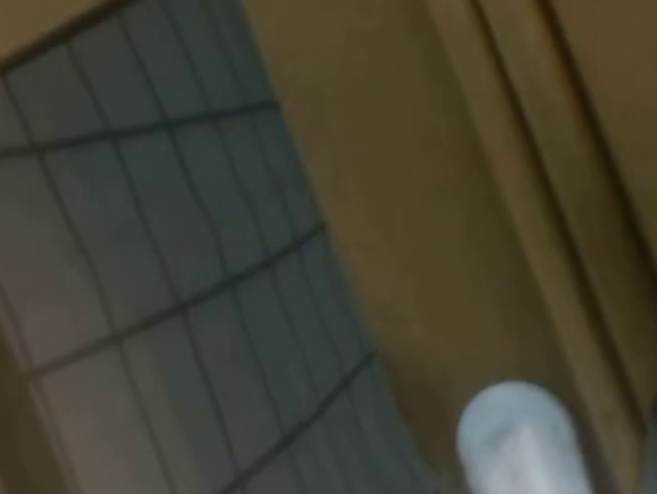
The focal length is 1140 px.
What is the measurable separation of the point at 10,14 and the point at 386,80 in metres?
0.064

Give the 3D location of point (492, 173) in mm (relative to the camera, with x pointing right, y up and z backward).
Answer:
(21, 9, -145)

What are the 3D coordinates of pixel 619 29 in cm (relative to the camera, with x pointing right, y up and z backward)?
(3.4, 2.6, -13.3)

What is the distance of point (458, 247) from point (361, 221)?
15 mm

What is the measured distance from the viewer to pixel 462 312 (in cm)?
15.2

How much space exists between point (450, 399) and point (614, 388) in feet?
0.076

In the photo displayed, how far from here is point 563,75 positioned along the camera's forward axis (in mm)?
138

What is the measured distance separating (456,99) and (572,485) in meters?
0.052

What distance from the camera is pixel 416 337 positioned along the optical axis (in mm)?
156

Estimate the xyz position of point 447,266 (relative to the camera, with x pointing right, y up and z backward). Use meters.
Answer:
(0.016, -0.003, -0.151)

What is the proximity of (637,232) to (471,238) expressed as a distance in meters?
0.022

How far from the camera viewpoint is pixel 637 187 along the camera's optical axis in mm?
136

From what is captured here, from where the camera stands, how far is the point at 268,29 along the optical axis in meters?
0.157

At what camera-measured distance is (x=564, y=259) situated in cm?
14.2

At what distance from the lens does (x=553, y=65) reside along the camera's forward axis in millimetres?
137

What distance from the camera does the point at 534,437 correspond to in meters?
0.148

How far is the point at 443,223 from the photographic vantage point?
150mm
